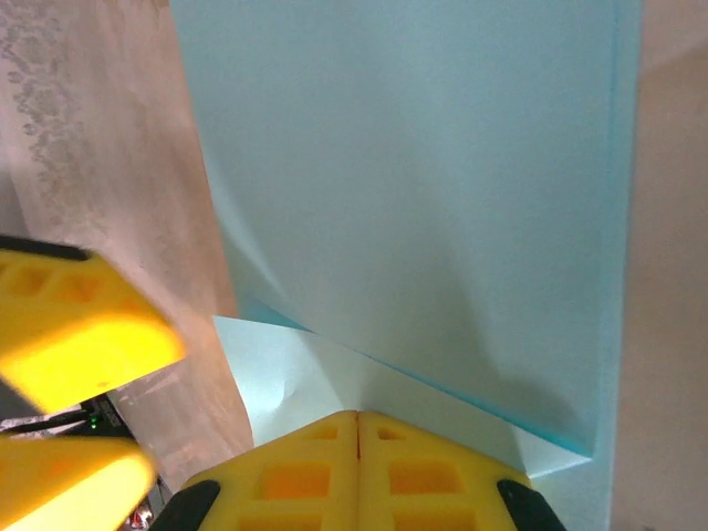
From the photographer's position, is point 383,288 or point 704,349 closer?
point 704,349

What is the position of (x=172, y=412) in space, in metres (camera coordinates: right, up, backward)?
(-0.095, -0.074, -0.225)

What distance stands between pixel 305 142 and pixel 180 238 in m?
0.081

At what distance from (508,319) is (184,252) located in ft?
0.389

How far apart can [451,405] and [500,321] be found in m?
0.020

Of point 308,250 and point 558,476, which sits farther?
point 308,250

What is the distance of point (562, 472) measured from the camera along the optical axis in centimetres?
6.1

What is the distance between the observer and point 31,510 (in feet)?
0.259

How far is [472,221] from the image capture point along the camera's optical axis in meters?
0.061

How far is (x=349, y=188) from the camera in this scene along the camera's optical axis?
78mm

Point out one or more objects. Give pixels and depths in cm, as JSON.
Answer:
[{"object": "sheet", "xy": [420, 166], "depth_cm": 6.5}]

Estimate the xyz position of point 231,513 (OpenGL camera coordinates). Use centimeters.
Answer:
(-1.6, -3.2, -5.6)

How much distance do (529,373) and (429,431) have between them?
0.026m

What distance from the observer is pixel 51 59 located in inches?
8.26

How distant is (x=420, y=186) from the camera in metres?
0.066

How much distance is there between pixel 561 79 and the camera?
4.7cm

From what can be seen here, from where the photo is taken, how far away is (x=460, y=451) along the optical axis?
72 mm

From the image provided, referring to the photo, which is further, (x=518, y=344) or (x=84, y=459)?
(x=84, y=459)
